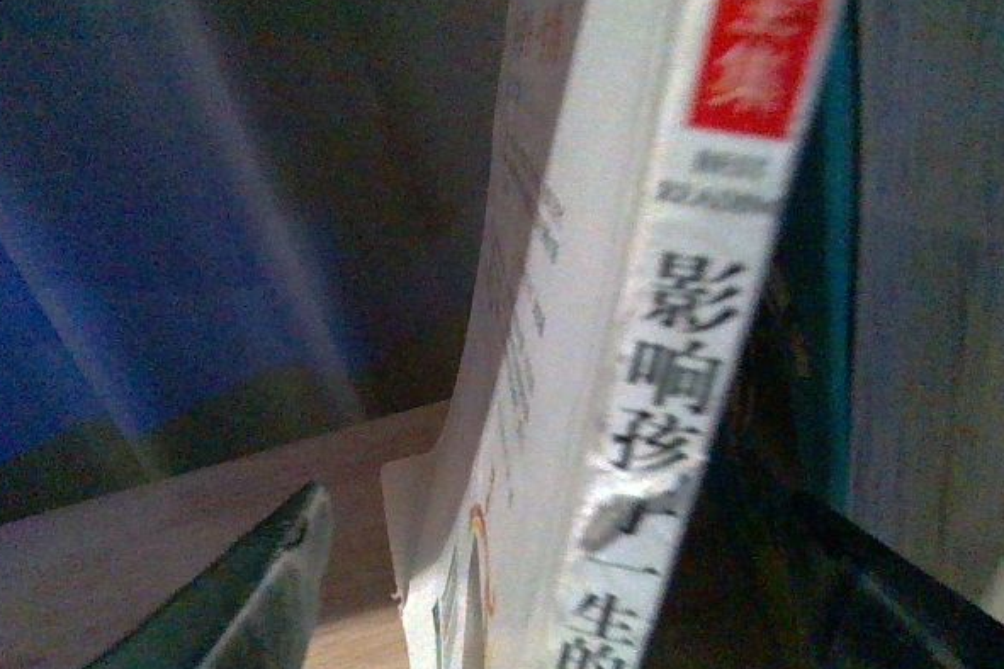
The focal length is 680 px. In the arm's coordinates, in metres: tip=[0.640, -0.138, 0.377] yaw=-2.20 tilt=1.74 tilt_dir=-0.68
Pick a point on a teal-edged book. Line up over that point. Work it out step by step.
Teal-edged book: at (834, 206)
Going straight down, the gripper lands: below the picture
Error right in the picture: about 0.046 m
Error up in the picture: about 0.003 m
Picture right, in the arm's axes = (cos(yaw), sin(yaw)) = (cos(-2.20), sin(-2.20)) = (-0.589, -0.808)
Picture up, in the arm's axes = (-sin(yaw), cos(yaw)) = (0.808, -0.589)
Move = error right * picture right + error up * picture up = 0.046 * (-0.589, -0.808) + 0.003 * (0.808, -0.589) = (-0.025, -0.039) m
New position = tip + move = (0.640, -0.138) + (-0.025, -0.039) = (0.615, -0.177) m
Distance to move = sqrt((-0.025)^2 + (-0.039)^2) = 0.046 m
Lined up to begin with (within 0.02 m)? 0.046 >= 0.02, so no
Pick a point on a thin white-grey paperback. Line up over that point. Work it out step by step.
Thin white-grey paperback: at (627, 291)
Going straight down, the gripper lands: below the picture
Error right in the picture: about 0.012 m
Error up in the picture: about -0.032 m, after correcting for the viewing angle (in raw pixels, the point is above the landing spot)
Picture right, in the arm's axes = (cos(yaw), sin(yaw)) = (cos(-2.20), sin(-2.20)) = (-0.589, -0.808)
Picture up, in the arm's axes = (-sin(yaw), cos(yaw)) = (0.808, -0.589)
Move = error right * picture right + error up * picture up = 0.012 * (-0.589, -0.808) + (-0.032) * (0.808, -0.589) = (-0.033, 0.009) m
New position = tip + move = (0.640, -0.138) + (-0.033, 0.009) = (0.607, -0.129) m
Distance to move = sqrt((-0.033)^2 + 0.009^2) = 0.034 m
Lined up to begin with (within 0.02 m)? 0.034 >= 0.02, so no
